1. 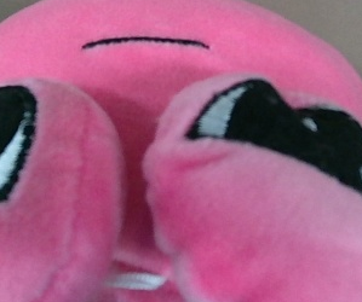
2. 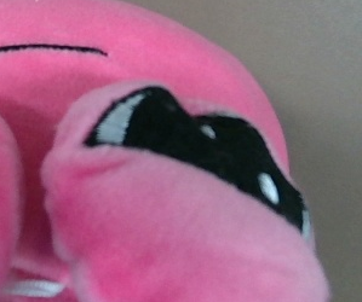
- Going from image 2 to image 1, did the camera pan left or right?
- left
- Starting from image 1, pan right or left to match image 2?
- right
